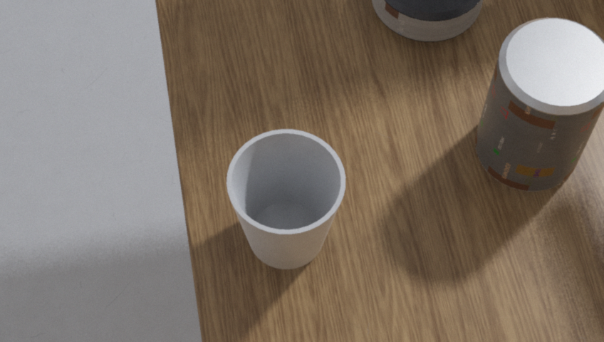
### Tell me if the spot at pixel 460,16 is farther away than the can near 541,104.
yep

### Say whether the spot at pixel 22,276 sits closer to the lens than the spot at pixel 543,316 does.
nope

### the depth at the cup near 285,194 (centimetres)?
76.3

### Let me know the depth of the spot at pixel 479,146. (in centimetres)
77.9

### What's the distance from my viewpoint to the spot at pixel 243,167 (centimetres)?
71.3

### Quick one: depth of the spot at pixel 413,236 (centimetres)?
76.3

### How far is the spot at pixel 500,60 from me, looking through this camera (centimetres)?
70.4

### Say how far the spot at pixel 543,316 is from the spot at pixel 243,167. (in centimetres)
22.2

